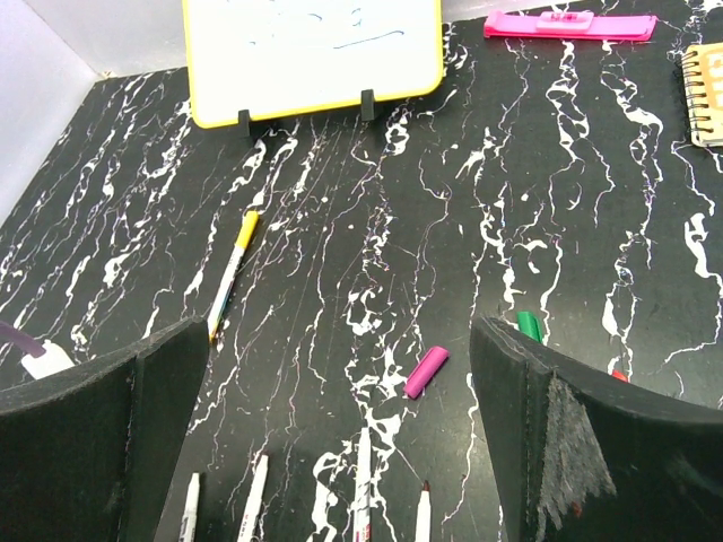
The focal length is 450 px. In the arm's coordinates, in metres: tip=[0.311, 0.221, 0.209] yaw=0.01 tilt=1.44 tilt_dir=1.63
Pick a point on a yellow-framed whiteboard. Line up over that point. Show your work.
Yellow-framed whiteboard: at (269, 59)
Where the gripper would land: (444, 436)
Offset right in the image ≈ -0.136 m
Offset up in the image ≈ 0.394 m
Image right, in the arm's axes = (cos(yaw), sin(yaw)) = (cos(0.01), sin(0.01)) = (1.000, 0.010)
Image up, in the arm's axes = (-sin(yaw), cos(yaw)) = (-0.010, 1.000)
Move = offset right × image right + offset up × image up = -0.136 × (1.000, 0.010) + 0.394 × (-0.010, 1.000) = (-0.140, 0.393) m
New position = tip + move = (0.311, 0.221) + (-0.140, 0.393) = (0.171, 0.614) m
Distance to move = √((-0.140)² + 0.393²) = 0.417 m
Already lined up (within 0.02 m)? 0.417 ≥ 0.02, so no
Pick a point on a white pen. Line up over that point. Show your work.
White pen: at (252, 508)
Where the gripper would land: (444, 436)
Offset right in the image ≈ -0.140 m
Offset up in the image ≈ -0.041 m
Image right, in the arm's axes = (cos(yaw), sin(yaw)) = (cos(0.01), sin(0.01)) = (1.000, 0.010)
Image up, in the arm's axes = (-sin(yaw), cos(yaw)) = (-0.010, 1.000)
Move = offset right × image right + offset up × image up = -0.140 × (1.000, 0.010) + (-0.041) × (-0.010, 1.000) = (-0.140, -0.042) m
New position = tip + move = (0.311, 0.221) + (-0.140, -0.042) = (0.171, 0.179) m
Distance to move = √((-0.140)² + (-0.042)²) = 0.146 m
Already lined up (within 0.02 m)? 0.146 ≥ 0.02, so no
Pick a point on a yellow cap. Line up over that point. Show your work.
Yellow cap: at (252, 217)
Where the gripper would land: (444, 436)
Offset right in the image ≈ -0.169 m
Offset up in the image ≈ 0.225 m
Image right, in the arm's axes = (cos(yaw), sin(yaw)) = (cos(0.01), sin(0.01)) = (1.000, 0.010)
Image up, in the arm's axes = (-sin(yaw), cos(yaw)) = (-0.010, 1.000)
Move = offset right × image right + offset up × image up = -0.169 × (1.000, 0.010) + 0.225 × (-0.010, 1.000) = (-0.171, 0.223) m
New position = tip + move = (0.311, 0.221) + (-0.171, 0.223) = (0.140, 0.444) m
Distance to move = √((-0.171)² + 0.223²) = 0.281 m
Already lined up (within 0.02 m)? 0.281 ≥ 0.02, so no
